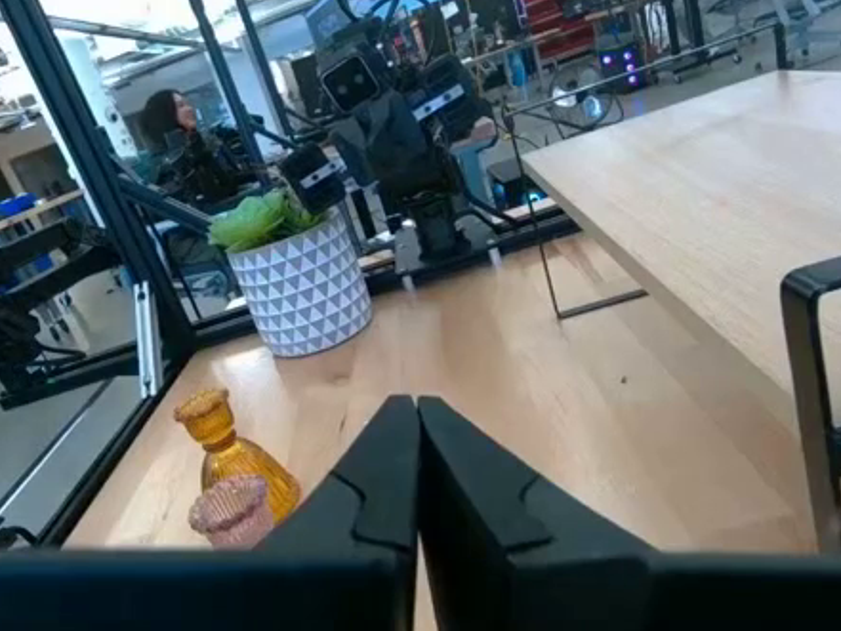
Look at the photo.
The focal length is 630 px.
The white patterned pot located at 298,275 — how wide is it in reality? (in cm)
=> 12.2 cm
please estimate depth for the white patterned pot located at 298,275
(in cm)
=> 62.4 cm
